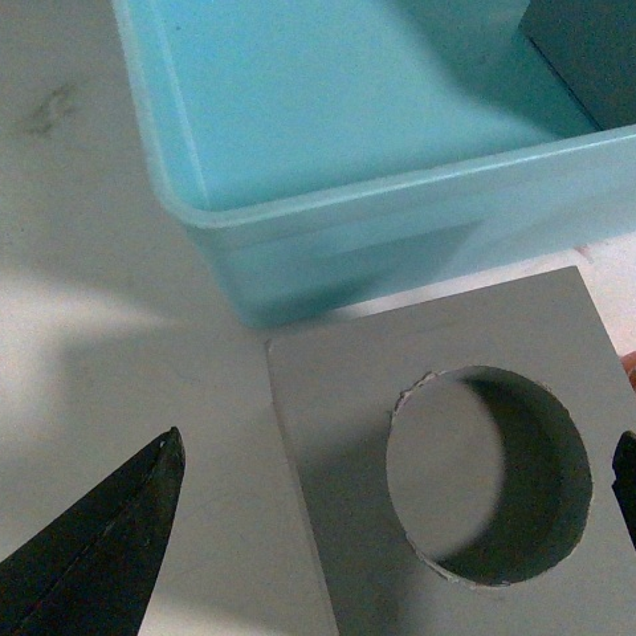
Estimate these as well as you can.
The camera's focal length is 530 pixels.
Input: Sideways move to line up with the box at (x=357, y=151), please.
Output: 1 millimetre to the left.
Input: Where does the box at (x=357, y=151) lie vertically with respect to the gripper's line of approach, according to the wrist camera?
Output: 17 millimetres up.
